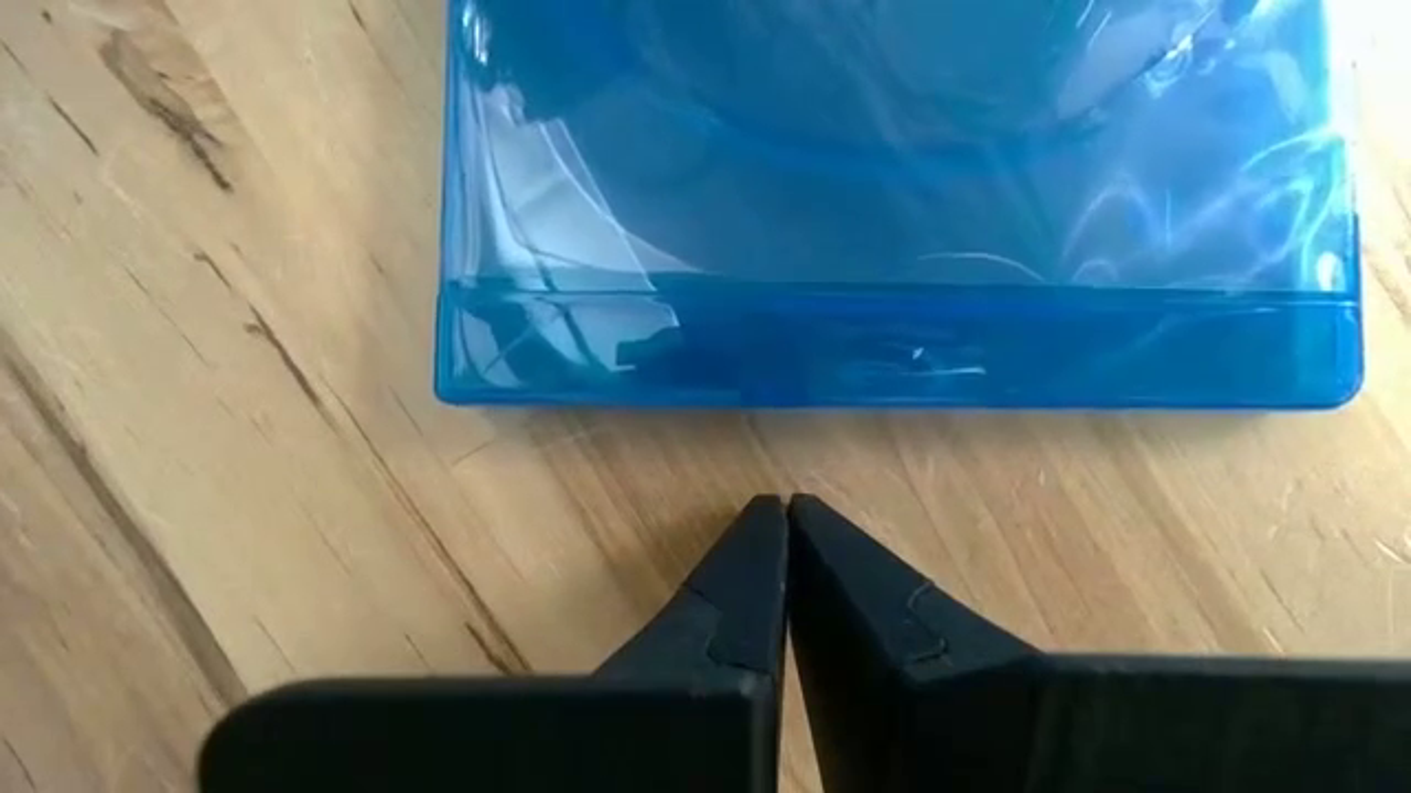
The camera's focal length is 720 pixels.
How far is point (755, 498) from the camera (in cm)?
10.4
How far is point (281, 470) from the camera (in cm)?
10.8
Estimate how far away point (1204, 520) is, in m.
0.114
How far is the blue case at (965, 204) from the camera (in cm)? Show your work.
Actual span ≈ 14.5 cm
Edge pixels: (444, 204), (1352, 204)
Span in pixels = 1352 - 444 = 908 px
Distance from the camera = focal length * actual span / span in pixels = 720 * 14.5 / 908 = 11.5 cm
